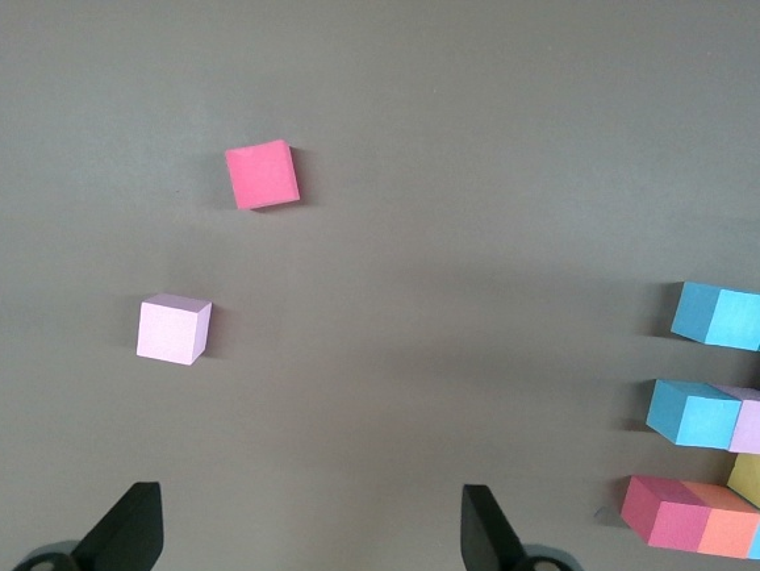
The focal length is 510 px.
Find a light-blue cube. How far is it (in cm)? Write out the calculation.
Pixel: (721, 316)
Endpoints: (714, 345), (724, 288)
Span in the image = √((724 - 714)² + (345 - 288)²) = 58 px
True span ≈ 6.2 cm
Distance from the camera = focal length · true span / span in the image = 510 · 6.2 / 58 = 54.5 cm
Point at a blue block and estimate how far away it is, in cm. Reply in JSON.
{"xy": [690, 413], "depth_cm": 56.5}
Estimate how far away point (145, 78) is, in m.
0.549
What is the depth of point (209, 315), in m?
0.602
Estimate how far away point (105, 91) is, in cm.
55.2
